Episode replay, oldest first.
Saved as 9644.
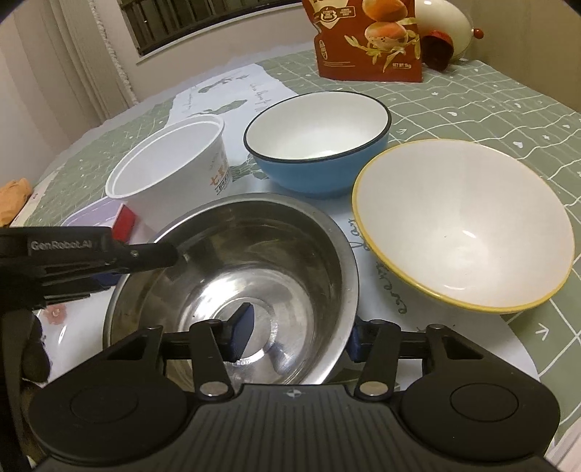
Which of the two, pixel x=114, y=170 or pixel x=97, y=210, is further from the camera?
pixel x=97, y=210
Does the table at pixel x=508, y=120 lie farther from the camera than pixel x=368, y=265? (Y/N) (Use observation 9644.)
Y.
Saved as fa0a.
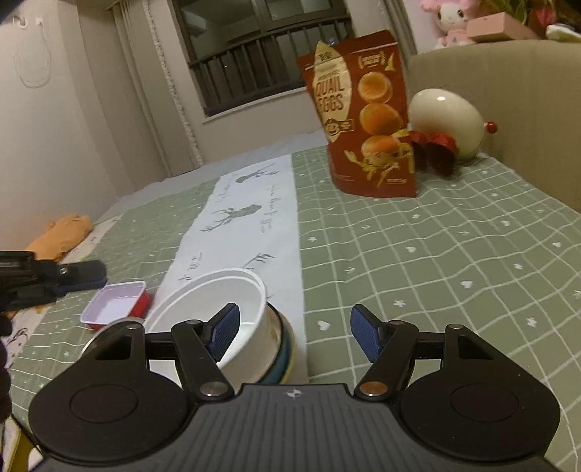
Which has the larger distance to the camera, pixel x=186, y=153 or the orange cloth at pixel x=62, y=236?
pixel x=186, y=153
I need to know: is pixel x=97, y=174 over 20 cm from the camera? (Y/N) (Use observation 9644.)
Y.
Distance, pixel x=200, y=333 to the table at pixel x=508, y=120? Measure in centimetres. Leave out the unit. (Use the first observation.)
47.3
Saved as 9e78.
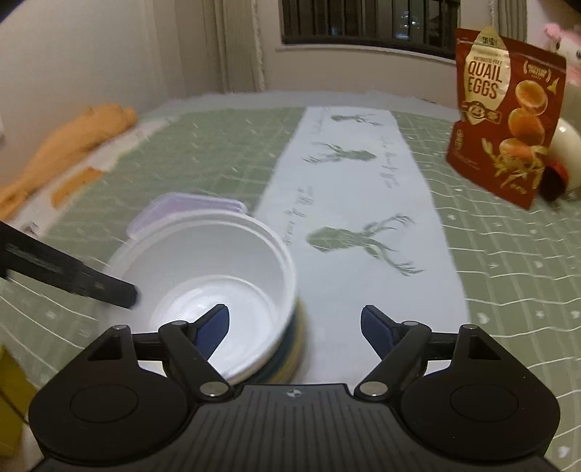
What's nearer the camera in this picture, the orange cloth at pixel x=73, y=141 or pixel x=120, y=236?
pixel x=120, y=236
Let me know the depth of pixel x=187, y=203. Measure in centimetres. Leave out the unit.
42.1
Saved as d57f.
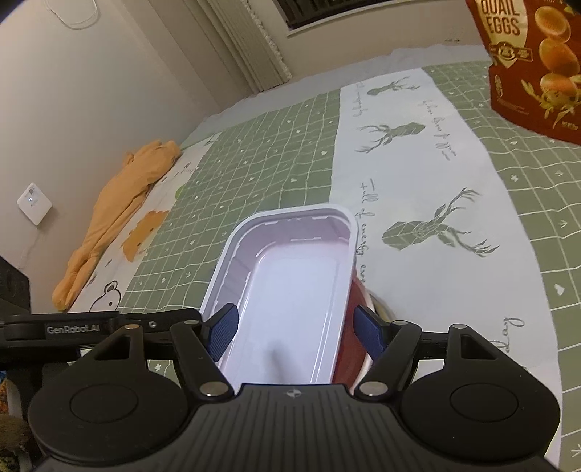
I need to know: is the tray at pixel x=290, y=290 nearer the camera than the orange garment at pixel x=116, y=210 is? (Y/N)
Y.
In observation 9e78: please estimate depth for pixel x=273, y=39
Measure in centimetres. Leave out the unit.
170.5
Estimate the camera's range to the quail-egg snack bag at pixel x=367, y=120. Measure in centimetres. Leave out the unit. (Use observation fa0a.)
50.8
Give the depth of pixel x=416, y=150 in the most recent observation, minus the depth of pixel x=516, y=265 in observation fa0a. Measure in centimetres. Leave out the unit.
16.7
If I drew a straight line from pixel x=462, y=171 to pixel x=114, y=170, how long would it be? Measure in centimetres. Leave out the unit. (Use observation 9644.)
34.7
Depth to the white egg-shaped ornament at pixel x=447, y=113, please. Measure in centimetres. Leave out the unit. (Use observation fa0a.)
49.4
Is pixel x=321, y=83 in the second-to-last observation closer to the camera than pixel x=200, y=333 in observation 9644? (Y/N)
N.
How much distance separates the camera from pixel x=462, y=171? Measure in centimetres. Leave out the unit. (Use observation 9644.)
17.1
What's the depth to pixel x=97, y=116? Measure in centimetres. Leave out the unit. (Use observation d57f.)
101.2
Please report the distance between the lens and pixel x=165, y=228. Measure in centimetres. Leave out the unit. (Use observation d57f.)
70.8
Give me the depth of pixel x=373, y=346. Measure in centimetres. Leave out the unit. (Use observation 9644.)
7.7
